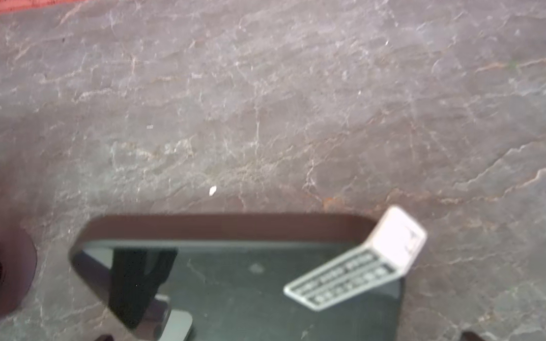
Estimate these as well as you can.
> The white barcode sticker at (358, 270) is less than 4 centimeters from camera, true?
(A) Yes
(B) No
(B) No
> Find the depth of point (18, 11).
(A) 13.4 centimeters
(B) 25.3 centimeters
(C) 7.1 centimeters
(D) 47.8 centimeters
(D) 47.8 centimeters
> Guess how far point (214, 6) is from the lens.
(A) 19.9 centimeters
(B) 40.0 centimeters
(B) 40.0 centimeters
> So how much further back is point (333, 130) than point (530, 191), then?
(A) 5.6 centimeters
(B) 18.4 centimeters
(C) 3.1 centimeters
(D) 10.1 centimeters
(A) 5.6 centimeters
> For the log: distance between point (333, 130) and the white barcode sticker at (358, 270)?
(A) 47.8 centimeters
(B) 23.2 centimeters
(B) 23.2 centimeters
> point (522, 51) further than 14 centimeters from cam
(A) No
(B) Yes
(B) Yes
> Point (269, 163) or point (108, 107): which one is farther away from the camera?
(A) point (108, 107)
(B) point (269, 163)
(A) point (108, 107)
